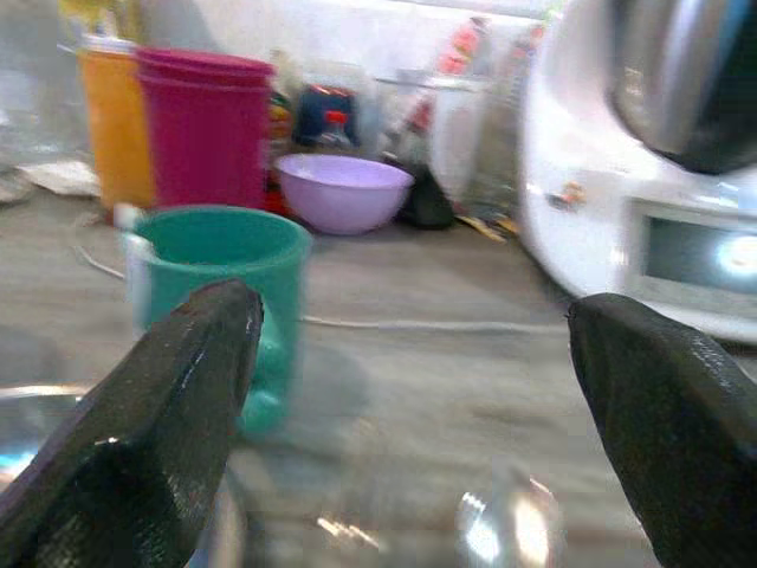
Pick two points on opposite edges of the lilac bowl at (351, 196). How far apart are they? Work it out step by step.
Actual span ≈ 12.1 cm
Opposite edges: (283, 190), (404, 201)
Span in the image = √((404 - 283)² + (201 - 190)²) = 121 px
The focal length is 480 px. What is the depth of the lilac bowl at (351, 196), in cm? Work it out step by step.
Depth = focal length × actual span / span in the image = 480 × 12.1 / 121 = 48.0 cm
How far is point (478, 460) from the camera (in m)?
0.22
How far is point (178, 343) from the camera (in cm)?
7.0
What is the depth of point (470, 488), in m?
0.21
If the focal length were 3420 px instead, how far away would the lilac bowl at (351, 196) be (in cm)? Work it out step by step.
Depth = focal length × actual span / span in the image = 3420 × 12.1 / 121 = 342.0 cm
